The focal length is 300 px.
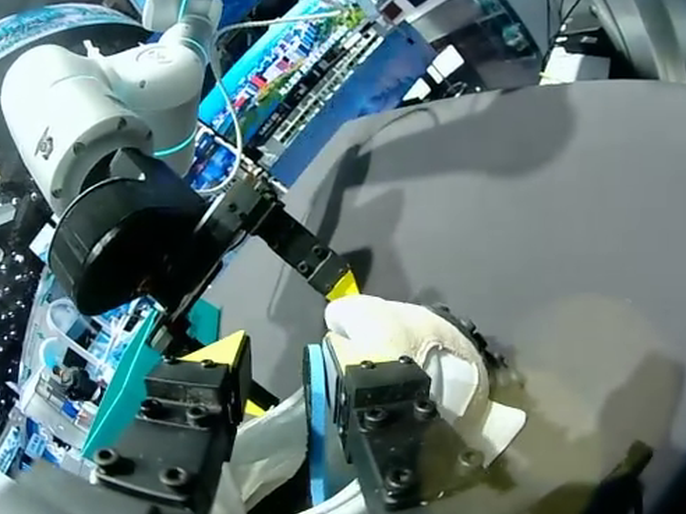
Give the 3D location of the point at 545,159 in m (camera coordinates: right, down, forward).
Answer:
(0.181, -0.077, 0.203)

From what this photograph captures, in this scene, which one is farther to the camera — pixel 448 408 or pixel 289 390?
pixel 289 390

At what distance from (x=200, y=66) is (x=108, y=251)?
23.9 cm

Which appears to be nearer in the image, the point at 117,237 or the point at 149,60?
the point at 117,237

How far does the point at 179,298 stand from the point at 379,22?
259.1 centimetres

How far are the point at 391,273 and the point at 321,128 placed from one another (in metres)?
2.113

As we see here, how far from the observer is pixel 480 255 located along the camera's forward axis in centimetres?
21.9

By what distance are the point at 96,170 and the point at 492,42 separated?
2.527 m

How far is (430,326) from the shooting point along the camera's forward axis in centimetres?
11.2

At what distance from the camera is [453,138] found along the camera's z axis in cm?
33.5

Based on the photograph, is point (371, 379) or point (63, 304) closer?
point (371, 379)

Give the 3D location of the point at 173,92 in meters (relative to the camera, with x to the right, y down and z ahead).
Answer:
(-0.152, -0.149, 0.206)

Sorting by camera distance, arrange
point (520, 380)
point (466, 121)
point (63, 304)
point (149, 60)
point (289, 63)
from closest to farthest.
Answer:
point (520, 380) < point (149, 60) < point (466, 121) < point (289, 63) < point (63, 304)

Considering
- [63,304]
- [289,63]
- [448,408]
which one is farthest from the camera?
[63,304]

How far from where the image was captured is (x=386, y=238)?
33.3cm

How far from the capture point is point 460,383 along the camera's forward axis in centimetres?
10.4

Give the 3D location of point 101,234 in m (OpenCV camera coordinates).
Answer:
(-0.091, -0.006, 0.084)

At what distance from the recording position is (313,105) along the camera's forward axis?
81.97 inches

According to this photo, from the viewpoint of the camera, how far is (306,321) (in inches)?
14.06

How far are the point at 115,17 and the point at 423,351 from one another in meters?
5.415

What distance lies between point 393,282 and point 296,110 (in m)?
2.176

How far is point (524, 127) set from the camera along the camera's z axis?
0.239m

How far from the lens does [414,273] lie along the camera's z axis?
0.266m
